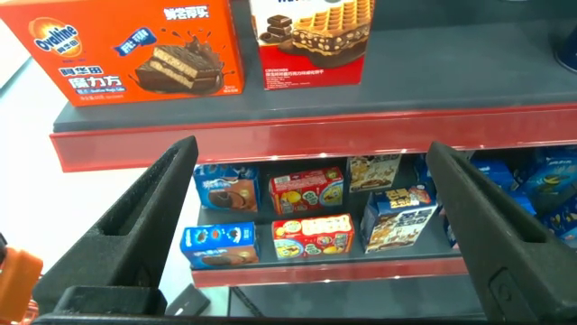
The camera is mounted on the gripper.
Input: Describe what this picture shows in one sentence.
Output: A dark two-jawed gripper is in front of red-edged store shelves holding colorful boxes of packaged snacks.
Input: Between the surface at <444, 130> and the orange box at <135, 50>, how far is it, in m?
Output: 0.277
Input: How far is the wafer box at <310, 41> from me, looking through this camera, in m?
Output: 0.239
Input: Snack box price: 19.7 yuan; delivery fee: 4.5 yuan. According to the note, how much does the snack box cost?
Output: 19.7 yuan
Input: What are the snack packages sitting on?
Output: Dark shelves with red edges
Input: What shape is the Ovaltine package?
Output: A rectangular box
